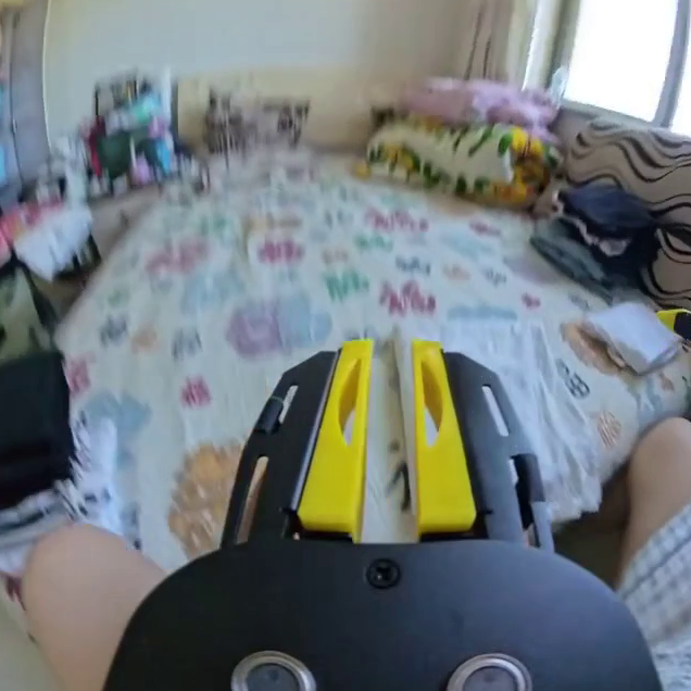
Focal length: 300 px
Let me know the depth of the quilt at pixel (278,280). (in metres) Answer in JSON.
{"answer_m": 0.808}
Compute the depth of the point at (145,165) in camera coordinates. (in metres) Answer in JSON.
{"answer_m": 1.705}
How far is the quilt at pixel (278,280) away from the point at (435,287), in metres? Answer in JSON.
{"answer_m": 0.421}
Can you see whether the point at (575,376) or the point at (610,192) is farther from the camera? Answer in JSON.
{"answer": "point at (610,192)"}
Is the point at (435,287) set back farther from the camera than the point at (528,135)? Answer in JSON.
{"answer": false}
